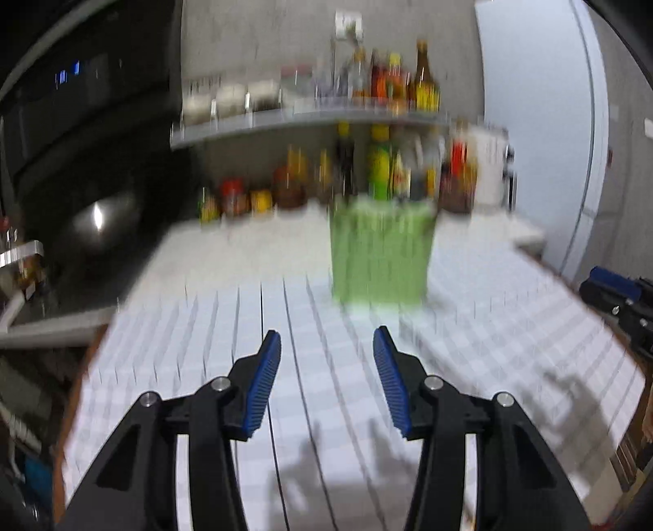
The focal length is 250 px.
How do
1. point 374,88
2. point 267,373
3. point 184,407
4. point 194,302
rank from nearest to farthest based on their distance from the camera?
point 184,407
point 267,373
point 194,302
point 374,88

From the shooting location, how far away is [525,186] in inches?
25.06

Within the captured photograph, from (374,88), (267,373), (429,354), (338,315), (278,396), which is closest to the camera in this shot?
(267,373)

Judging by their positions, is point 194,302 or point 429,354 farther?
point 194,302

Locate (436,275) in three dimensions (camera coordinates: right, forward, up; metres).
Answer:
(0.205, 0.435, 0.000)

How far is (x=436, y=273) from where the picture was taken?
43.8cm

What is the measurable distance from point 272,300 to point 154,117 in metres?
0.66

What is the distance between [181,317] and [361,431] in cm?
32.8

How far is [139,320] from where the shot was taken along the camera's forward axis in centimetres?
36.2

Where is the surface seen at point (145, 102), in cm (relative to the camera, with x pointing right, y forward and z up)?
(-52.4, 45.4, 50.1)

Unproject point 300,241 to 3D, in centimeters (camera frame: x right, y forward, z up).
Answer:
(-5.9, 57.8, 7.9)

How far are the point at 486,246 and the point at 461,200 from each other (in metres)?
0.18

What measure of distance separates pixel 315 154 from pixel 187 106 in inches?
16.32

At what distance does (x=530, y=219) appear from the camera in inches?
25.67

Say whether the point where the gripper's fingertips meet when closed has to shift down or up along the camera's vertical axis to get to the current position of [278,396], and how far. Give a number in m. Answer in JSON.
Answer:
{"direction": "down", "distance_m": 0.101}

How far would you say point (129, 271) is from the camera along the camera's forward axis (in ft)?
1.63

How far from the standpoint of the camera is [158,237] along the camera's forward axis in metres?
0.67

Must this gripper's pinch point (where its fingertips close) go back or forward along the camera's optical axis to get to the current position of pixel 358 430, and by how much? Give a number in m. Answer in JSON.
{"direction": "forward", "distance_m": 0.088}

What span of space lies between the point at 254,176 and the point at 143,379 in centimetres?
64.2

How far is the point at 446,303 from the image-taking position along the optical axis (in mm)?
367

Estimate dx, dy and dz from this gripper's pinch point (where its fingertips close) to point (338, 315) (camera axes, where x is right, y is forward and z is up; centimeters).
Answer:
(1.9, 23.2, -2.4)

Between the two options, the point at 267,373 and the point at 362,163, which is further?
the point at 362,163

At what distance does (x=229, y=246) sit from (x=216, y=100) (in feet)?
1.29

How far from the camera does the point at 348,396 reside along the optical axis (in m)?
0.25

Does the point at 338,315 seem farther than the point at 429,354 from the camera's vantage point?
Yes

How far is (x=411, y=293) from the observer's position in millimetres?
343

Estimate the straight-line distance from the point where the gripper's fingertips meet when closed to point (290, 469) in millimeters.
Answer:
162
